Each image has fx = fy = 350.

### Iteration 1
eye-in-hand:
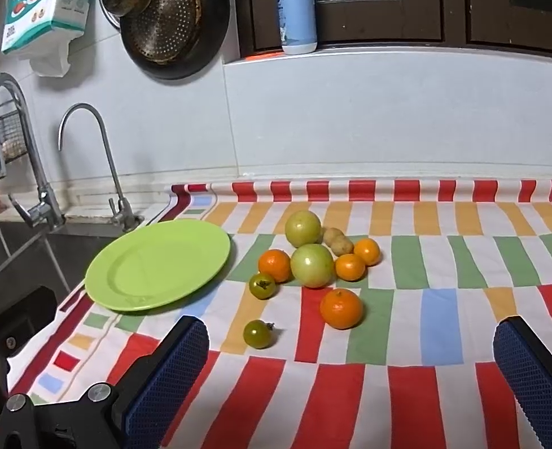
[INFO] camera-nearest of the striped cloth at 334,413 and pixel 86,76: striped cloth at 334,413

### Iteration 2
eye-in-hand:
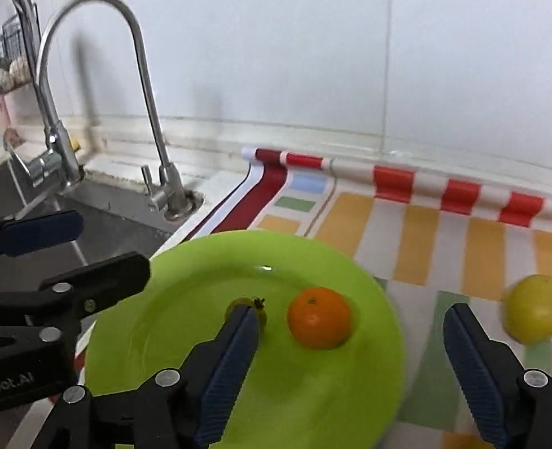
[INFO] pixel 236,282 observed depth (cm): 27.6
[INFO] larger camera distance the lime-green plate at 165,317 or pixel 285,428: lime-green plate at 165,317
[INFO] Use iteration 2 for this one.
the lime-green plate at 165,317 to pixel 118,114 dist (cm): 39.9

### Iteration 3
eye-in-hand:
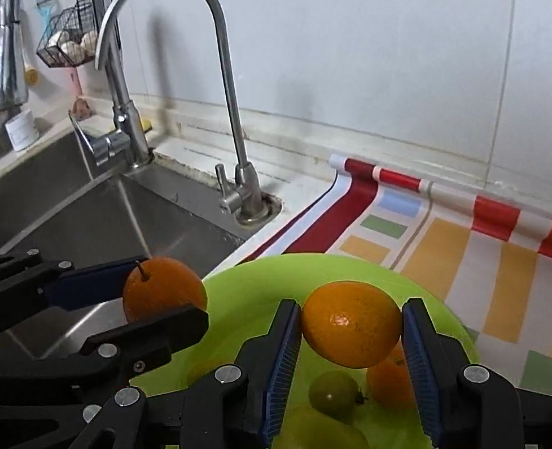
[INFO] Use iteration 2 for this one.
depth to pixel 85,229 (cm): 42.1

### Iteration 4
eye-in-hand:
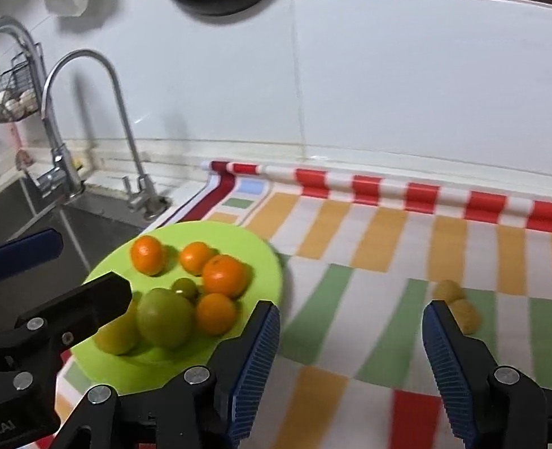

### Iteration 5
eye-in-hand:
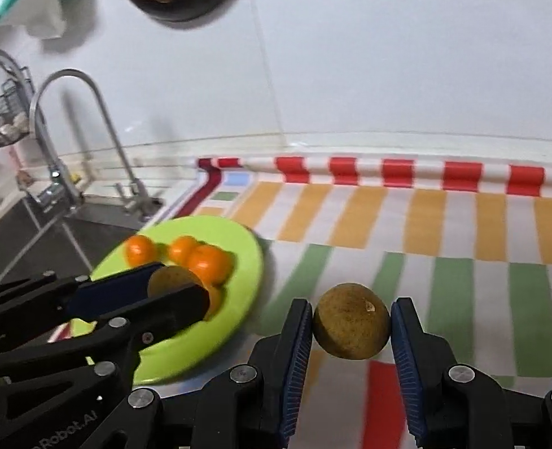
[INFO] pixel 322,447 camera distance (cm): 19.0
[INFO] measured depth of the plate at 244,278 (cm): 31.6
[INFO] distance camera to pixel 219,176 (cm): 51.7
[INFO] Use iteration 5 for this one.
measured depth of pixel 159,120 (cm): 52.9
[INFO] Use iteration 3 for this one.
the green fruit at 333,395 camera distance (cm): 17.2
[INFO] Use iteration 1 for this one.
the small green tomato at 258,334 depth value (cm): 31.9
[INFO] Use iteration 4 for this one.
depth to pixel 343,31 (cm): 32.4
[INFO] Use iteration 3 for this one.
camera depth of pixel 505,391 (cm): 5.9
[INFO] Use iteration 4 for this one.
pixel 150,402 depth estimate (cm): 7.4
